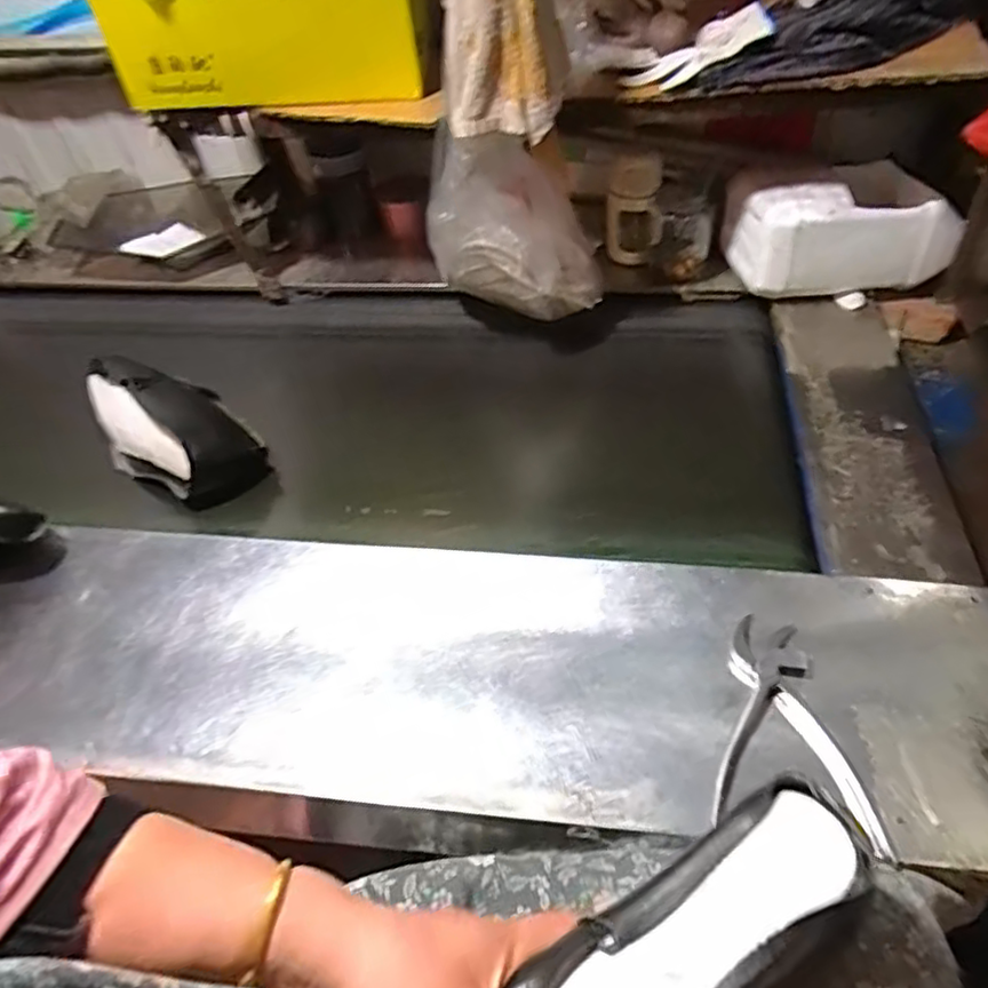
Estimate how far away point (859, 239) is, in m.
0.883
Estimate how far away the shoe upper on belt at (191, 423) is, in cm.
82.3
